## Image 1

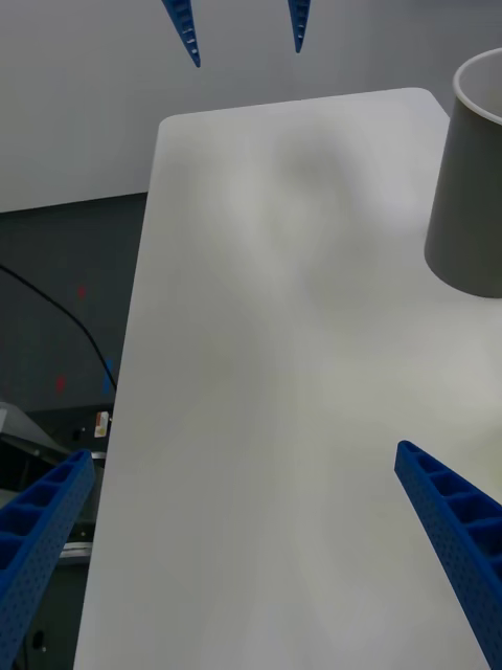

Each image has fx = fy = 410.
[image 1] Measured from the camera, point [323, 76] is 163.0 centimeters away.
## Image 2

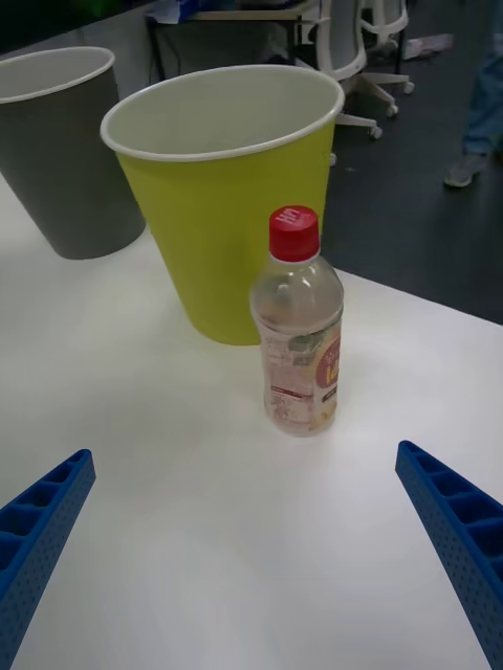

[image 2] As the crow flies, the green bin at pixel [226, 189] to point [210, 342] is 20.9 centimeters.
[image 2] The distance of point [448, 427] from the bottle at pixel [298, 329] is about 19.7 centimeters.
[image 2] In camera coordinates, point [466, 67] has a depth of 312.5 centimeters.
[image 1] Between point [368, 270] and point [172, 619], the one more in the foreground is point [172, 619].
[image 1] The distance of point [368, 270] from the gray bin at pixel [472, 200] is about 16.8 centimeters.
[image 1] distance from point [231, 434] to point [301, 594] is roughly 16.8 centimeters
